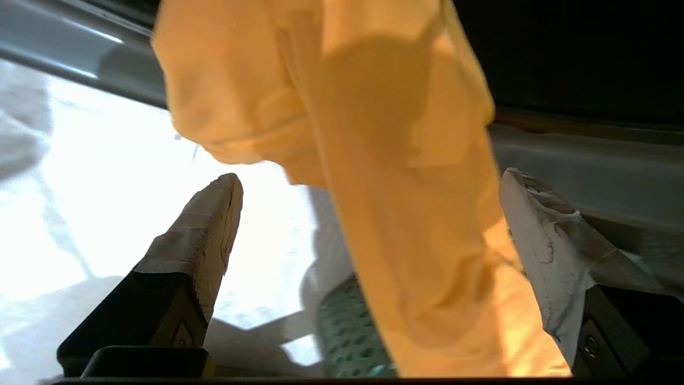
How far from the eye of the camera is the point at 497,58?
0.571ft

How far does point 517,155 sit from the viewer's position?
22.2 centimetres

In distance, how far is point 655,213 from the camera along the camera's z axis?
191 millimetres

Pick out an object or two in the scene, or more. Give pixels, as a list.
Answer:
- yellow-orange garment (406, 213)
- pale tiled floor (80, 187)
- green perforated laundry basket (347, 331)

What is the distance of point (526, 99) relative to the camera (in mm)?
169

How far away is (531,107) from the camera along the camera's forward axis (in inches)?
6.74

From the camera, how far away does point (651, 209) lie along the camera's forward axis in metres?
0.191

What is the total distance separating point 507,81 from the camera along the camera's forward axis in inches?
6.80
